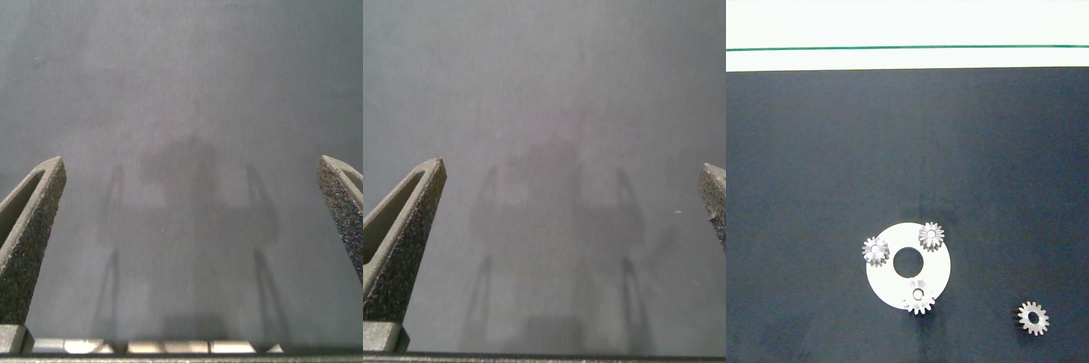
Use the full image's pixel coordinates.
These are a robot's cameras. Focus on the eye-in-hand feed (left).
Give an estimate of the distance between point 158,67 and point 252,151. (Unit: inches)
4.5 inches
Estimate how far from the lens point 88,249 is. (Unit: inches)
9.2 inches
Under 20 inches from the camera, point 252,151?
Yes
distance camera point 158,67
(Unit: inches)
11.6 inches
